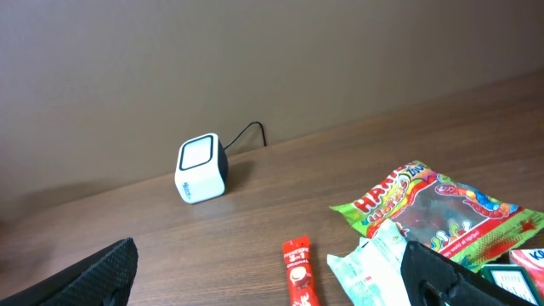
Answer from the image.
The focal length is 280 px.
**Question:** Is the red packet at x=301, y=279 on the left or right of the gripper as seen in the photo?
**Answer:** Right.

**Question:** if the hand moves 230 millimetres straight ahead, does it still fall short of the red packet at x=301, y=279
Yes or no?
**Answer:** No.

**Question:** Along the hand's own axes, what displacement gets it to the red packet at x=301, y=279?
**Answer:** Right 32 millimetres, down 162 millimetres, forward 129 millimetres.

